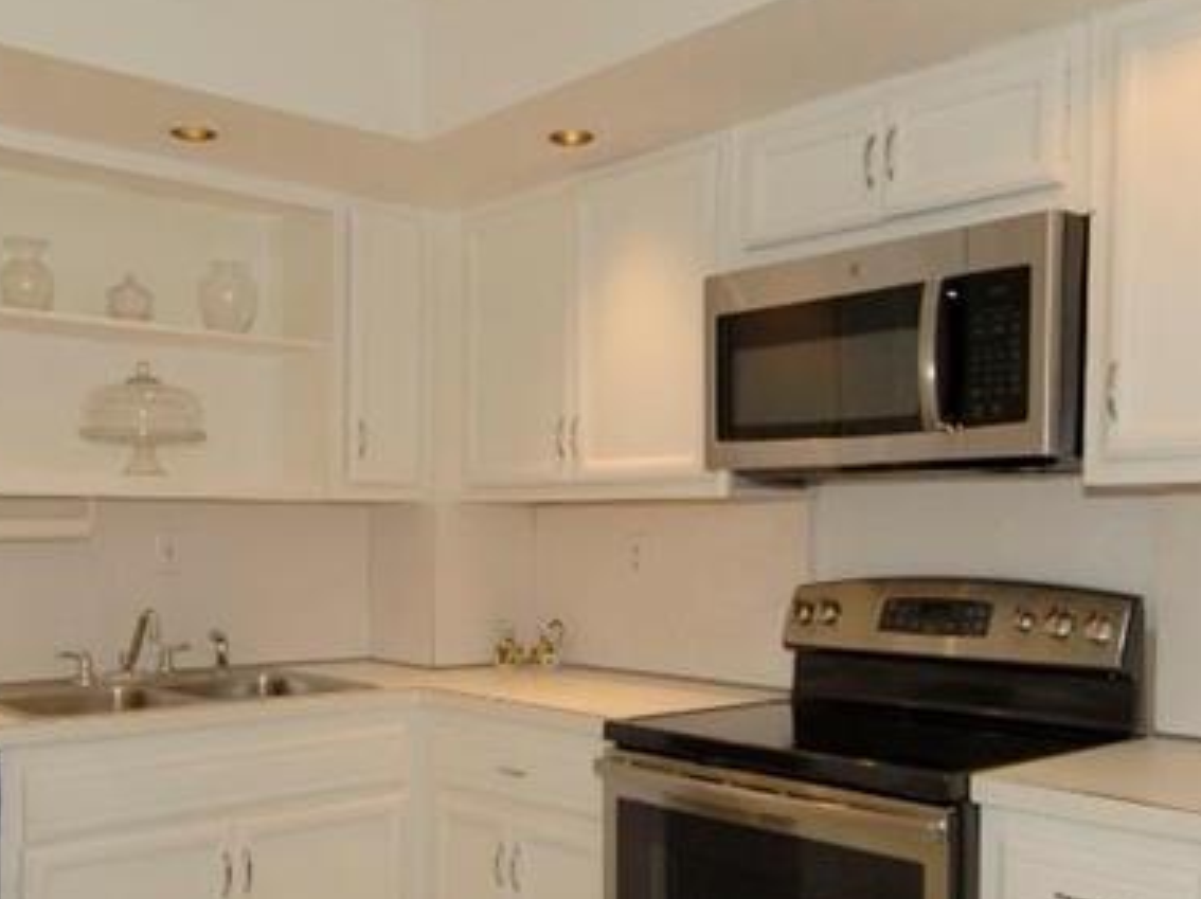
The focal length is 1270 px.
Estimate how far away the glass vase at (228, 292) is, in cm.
318.6
